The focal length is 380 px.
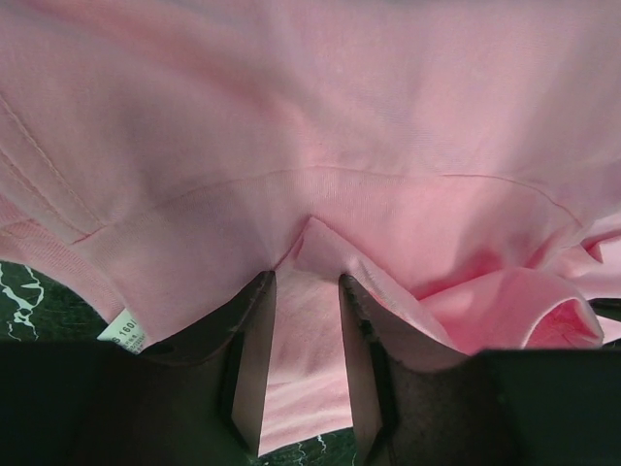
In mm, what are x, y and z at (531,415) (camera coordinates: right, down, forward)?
(18, 14, 30)

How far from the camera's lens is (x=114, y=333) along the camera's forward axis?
147mm

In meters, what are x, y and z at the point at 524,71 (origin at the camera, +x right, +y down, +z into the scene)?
(0.076, -0.059, 0.135)

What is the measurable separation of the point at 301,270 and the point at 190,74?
0.255ft

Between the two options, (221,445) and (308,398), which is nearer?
(221,445)

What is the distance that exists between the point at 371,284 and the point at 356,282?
1.6 cm

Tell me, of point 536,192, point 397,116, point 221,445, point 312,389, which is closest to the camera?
point 221,445

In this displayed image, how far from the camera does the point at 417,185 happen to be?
5.80 inches

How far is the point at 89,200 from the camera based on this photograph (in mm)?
106

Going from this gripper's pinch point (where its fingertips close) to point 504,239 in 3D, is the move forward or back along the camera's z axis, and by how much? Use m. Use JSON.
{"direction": "forward", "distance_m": 0.027}

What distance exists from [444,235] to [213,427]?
0.132 m

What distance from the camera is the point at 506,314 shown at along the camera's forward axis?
6.29 inches

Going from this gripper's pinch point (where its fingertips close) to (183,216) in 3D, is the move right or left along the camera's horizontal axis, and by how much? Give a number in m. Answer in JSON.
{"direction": "left", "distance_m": 0.041}

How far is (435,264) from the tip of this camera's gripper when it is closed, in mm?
66

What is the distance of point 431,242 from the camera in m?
0.169

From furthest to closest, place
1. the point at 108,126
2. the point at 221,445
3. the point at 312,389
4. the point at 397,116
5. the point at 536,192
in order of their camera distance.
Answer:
the point at 312,389 > the point at 536,192 > the point at 397,116 > the point at 108,126 > the point at 221,445

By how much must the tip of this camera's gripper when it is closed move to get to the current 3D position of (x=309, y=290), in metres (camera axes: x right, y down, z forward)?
(0.001, 0.003, 0.005)

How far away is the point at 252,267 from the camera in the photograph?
5.65 inches

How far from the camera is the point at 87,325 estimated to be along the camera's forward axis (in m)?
0.146

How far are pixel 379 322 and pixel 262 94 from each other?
7.4 centimetres

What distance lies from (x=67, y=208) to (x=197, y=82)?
50 mm

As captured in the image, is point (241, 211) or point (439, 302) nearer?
point (241, 211)

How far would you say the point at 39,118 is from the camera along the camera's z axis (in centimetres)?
9.2

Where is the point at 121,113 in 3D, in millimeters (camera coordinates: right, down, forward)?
(-51, -33, 101)

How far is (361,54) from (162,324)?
0.114 meters

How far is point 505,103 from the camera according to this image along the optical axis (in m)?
0.139

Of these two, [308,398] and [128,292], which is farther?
[308,398]
